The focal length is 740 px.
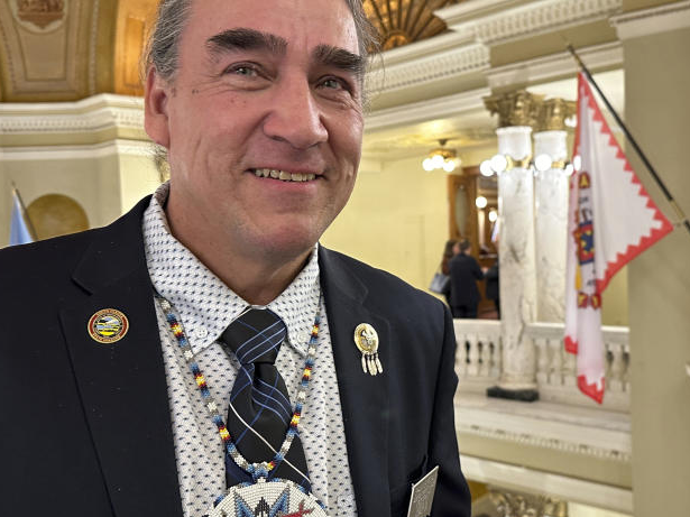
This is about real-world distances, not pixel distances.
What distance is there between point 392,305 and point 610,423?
18.9 feet

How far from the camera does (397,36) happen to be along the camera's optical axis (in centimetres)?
985

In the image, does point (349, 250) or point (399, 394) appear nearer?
point (399, 394)

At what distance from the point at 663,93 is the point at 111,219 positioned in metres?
9.52

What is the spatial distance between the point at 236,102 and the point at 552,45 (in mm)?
6566

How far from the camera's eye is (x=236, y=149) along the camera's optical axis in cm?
116

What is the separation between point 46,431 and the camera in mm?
1089

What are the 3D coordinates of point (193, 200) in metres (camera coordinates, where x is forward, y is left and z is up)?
(1.24, 0.25, 0.10)

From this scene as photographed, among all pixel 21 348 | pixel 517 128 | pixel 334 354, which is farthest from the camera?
pixel 517 128

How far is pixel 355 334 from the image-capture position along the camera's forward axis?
1.38 meters

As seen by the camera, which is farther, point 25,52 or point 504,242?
point 25,52

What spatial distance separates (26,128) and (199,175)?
44.8 feet

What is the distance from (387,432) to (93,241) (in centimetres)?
61

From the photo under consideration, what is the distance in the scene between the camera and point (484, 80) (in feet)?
27.9

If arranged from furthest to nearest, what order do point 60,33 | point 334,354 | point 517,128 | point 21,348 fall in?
point 60,33
point 517,128
point 334,354
point 21,348

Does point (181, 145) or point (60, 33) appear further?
point (60, 33)

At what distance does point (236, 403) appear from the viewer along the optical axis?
1203 mm

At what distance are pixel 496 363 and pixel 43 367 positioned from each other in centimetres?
735

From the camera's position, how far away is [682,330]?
5.32m

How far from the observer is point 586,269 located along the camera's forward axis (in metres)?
5.65

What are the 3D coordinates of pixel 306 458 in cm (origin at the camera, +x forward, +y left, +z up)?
(125, 6, -34)

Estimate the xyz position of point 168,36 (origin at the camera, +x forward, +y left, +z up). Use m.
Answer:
(1.28, 0.30, 0.38)

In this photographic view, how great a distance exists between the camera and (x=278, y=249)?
3.92 feet
